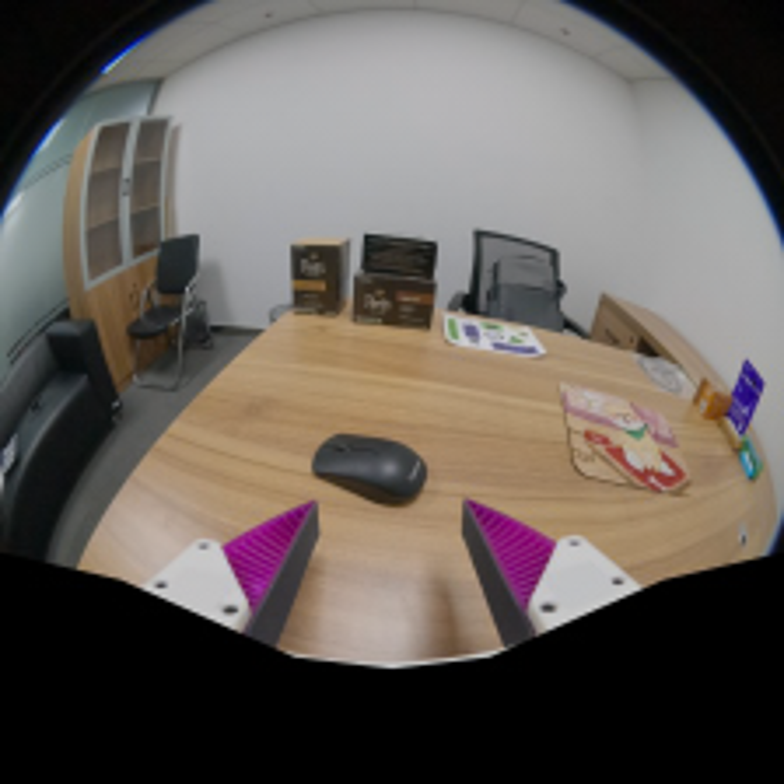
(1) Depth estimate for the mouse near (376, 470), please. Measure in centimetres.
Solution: Approx. 26.4 centimetres.
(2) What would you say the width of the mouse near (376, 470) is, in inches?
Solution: Approx. 2.1 inches.
